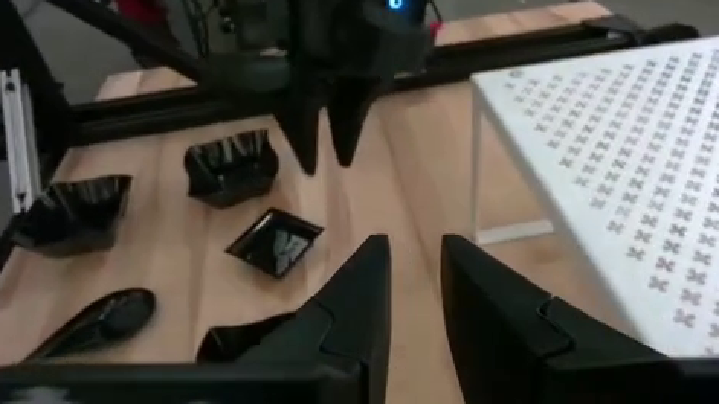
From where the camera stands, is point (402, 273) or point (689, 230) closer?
point (689, 230)
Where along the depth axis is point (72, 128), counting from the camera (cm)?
59.6 cm
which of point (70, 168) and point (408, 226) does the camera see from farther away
point (70, 168)
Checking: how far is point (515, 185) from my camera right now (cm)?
46.4 cm
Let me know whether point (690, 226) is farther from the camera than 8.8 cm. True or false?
true
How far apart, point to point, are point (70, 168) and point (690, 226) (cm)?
59.5 cm
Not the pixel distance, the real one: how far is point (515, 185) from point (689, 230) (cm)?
26.0 cm
